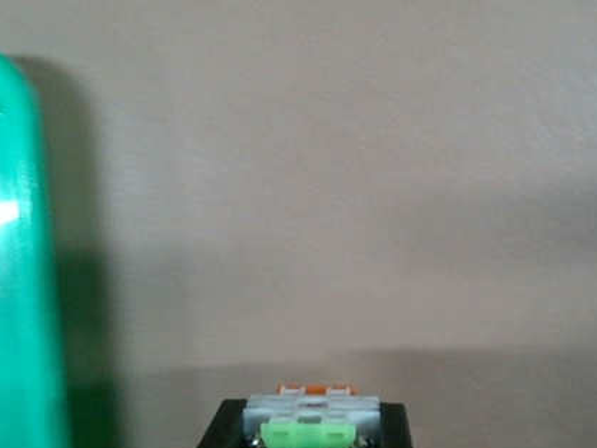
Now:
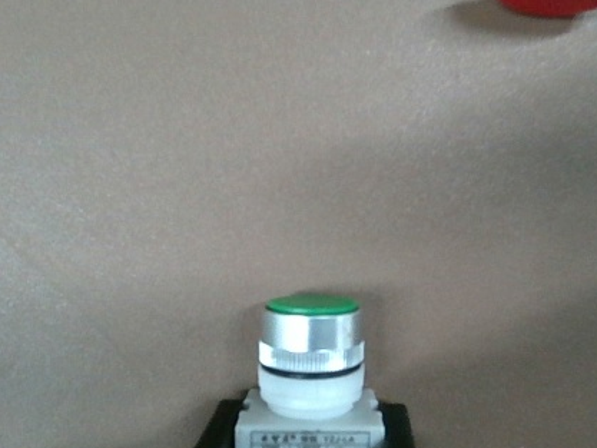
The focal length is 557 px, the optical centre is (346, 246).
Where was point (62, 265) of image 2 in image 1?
[501, 356]
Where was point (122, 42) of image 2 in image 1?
[580, 214]
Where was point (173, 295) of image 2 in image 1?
[572, 392]
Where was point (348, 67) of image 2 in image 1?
out of view
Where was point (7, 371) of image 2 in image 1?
[447, 420]
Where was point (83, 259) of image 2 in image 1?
[517, 355]
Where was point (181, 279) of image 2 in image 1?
[579, 382]
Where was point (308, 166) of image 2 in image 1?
out of view
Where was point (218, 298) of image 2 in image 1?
out of view
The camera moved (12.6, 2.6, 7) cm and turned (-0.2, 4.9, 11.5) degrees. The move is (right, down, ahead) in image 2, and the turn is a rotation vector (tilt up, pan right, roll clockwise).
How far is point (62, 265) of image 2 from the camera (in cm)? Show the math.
Same point in image 1: (501, 356)
Lens distortion: small
With the camera's turn undone = (501, 356) rotated by (0.2, -4.9, -11.5) degrees = (469, 324)
Disparity in x = 469 - 62 = 407 px
Pixels from centre = 469 - 346 = 123 px
Depth = (focal length · move right - pixels from centre · move ahead) / disparity = (557 · 12.6 - 123 · 7) / 407 = (7018.2 - 861) / 407 = 6157.2 / 407 = 15.1 cm
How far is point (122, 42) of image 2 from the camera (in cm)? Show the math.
Same point in image 1: (580, 214)
Lens distortion: small
With the camera's turn undone = (580, 214) rotated by (0.2, -4.9, -11.5) degrees = (515, 173)
Disparity in x = 515 - 122 = 393 px
Pixels from centre = 515 - 346 = 169 px
Depth = (focal length · move right - pixels from centre · move ahead) / disparity = (557 · 12.6 - 169 · 7) / 393 = (7018.2 - 1183) / 393 = 5835.2 / 393 = 14.8 cm
